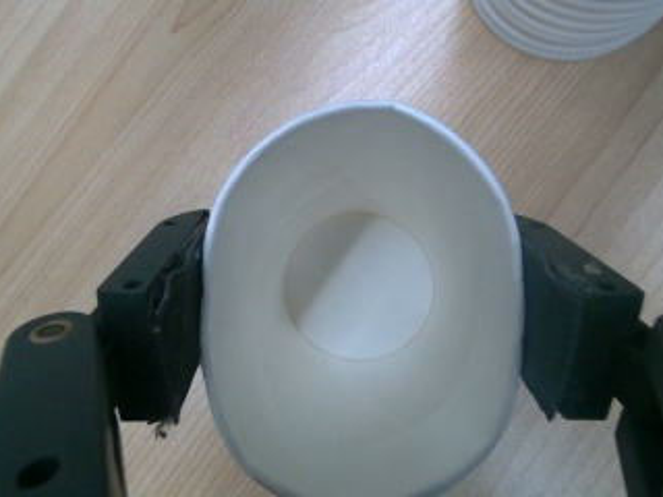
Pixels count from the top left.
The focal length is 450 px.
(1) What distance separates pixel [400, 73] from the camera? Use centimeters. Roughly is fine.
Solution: 17 centimeters
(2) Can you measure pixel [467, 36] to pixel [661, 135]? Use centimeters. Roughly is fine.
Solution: 8 centimeters
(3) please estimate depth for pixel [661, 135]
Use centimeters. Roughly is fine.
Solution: 16 centimeters
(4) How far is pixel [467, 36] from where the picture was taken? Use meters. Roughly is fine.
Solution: 0.16 meters
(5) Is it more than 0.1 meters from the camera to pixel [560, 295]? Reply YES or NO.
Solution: NO
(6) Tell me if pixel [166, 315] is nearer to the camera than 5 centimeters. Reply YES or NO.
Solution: NO
